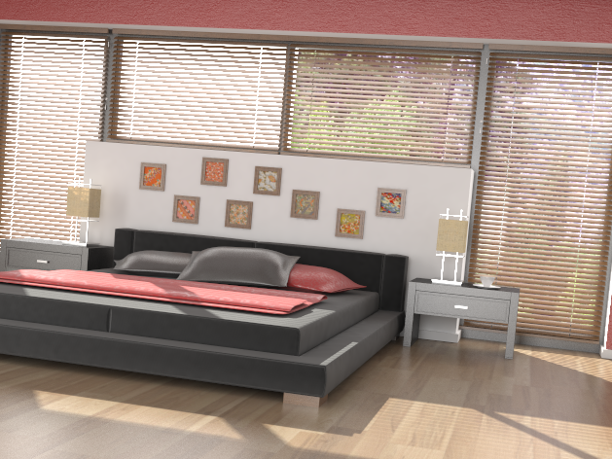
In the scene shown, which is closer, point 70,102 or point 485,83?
point 485,83

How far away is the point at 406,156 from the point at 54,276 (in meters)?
2.77

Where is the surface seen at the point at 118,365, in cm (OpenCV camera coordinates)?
(-84, 61, 387)

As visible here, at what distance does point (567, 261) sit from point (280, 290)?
7.31 ft

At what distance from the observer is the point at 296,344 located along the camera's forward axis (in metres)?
3.82

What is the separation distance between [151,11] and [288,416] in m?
4.07

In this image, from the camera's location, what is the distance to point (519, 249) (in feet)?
20.0

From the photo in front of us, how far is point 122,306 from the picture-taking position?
13.3 feet

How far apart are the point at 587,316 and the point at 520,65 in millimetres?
1819

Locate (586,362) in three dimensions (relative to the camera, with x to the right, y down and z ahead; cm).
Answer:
(181, 86, 552)

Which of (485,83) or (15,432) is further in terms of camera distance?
(485,83)

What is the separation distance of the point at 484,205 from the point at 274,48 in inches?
76.9

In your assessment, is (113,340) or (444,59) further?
(444,59)

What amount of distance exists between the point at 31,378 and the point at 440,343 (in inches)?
115

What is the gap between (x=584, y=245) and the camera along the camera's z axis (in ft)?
19.6

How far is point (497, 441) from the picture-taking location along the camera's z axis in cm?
334

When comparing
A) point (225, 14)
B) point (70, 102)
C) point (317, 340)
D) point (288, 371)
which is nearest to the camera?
point (288, 371)

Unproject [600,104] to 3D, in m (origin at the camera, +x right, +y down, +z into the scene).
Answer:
(2.03, -0.86, 5.94)

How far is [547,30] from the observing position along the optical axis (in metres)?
5.85

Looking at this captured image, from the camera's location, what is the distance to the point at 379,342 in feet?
16.2

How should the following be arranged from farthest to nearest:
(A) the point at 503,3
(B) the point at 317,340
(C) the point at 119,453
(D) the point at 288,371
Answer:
(A) the point at 503,3
(B) the point at 317,340
(D) the point at 288,371
(C) the point at 119,453

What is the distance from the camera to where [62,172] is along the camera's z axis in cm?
697

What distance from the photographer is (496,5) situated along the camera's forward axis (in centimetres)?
593
